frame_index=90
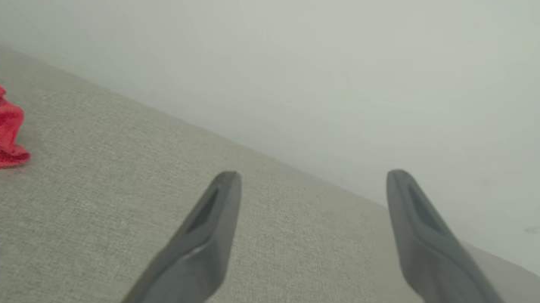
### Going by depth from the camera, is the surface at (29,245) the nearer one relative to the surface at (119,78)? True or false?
True.

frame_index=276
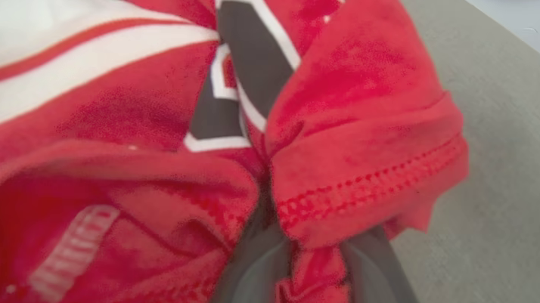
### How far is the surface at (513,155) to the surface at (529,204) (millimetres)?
40 millimeters.

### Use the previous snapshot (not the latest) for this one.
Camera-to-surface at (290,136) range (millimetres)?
647 millimeters.

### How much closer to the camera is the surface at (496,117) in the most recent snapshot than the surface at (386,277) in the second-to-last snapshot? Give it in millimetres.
105 millimeters.

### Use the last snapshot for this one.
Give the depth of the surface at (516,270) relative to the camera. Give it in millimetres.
185 millimeters.

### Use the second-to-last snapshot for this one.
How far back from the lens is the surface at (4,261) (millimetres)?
226 millimeters.

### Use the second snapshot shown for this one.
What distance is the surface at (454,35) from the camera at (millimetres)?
332 millimeters.

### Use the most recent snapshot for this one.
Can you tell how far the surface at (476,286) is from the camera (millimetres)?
170 millimeters.

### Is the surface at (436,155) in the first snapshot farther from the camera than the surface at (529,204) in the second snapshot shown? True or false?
True.

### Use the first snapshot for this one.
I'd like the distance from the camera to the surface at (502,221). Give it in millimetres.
744 millimeters.

